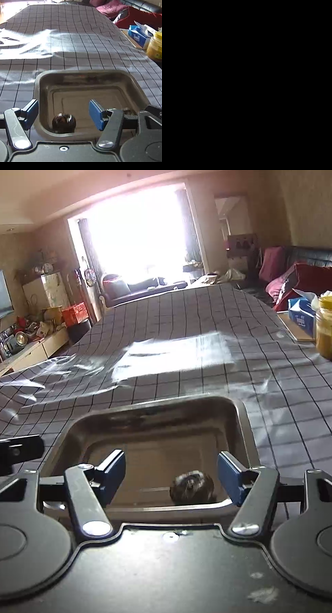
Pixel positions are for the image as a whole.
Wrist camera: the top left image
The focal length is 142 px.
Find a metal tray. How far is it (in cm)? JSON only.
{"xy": [82, 73], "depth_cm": 35.6}
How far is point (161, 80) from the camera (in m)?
0.40
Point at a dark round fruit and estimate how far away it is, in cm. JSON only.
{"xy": [63, 121], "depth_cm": 24.1}
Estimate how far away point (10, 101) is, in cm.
30.1
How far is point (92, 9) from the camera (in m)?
0.80
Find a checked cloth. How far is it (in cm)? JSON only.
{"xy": [44, 36], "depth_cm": 56.6}
